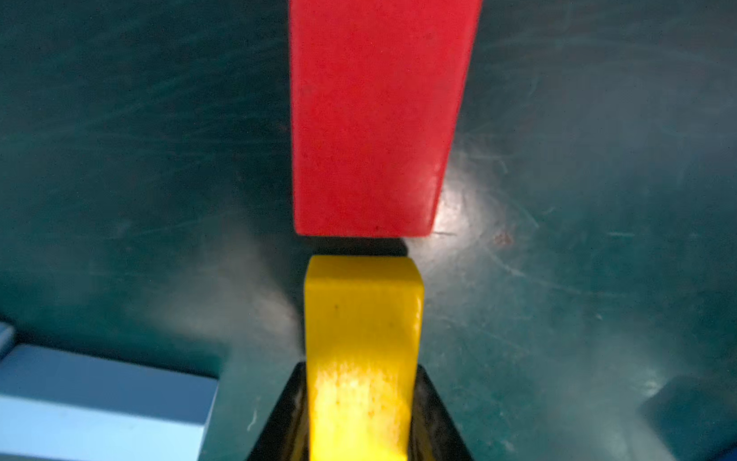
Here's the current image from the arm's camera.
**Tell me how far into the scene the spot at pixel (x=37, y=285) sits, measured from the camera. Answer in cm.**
~7.6 centimetres

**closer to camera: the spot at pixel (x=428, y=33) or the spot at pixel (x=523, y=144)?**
the spot at pixel (x=428, y=33)

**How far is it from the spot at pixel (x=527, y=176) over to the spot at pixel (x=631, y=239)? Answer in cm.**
~4.1 centimetres

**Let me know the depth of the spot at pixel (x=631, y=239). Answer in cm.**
~9.6 centimetres

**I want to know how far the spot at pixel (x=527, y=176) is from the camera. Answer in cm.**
~8.2 centimetres

